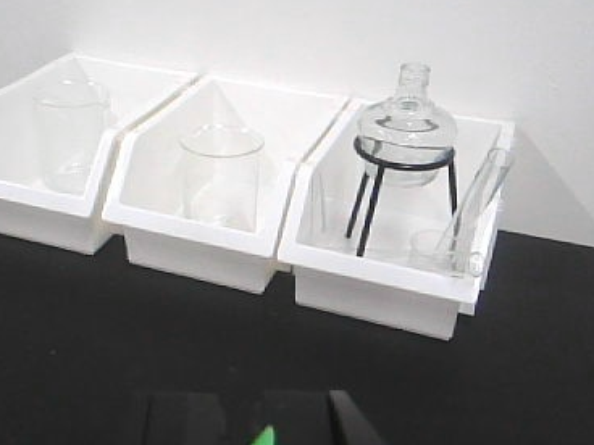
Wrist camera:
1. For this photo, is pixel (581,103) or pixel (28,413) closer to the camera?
Pixel (28,413)
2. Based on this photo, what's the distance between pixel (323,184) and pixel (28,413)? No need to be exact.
About 30 centimetres
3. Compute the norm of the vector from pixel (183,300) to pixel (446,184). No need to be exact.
About 24 centimetres
